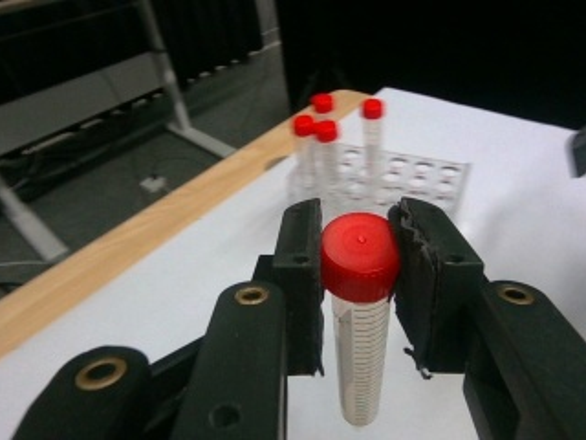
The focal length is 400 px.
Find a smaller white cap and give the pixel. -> I can't find the smaller white cap in this picture.
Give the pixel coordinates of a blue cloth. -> There isn't a blue cloth in this view.
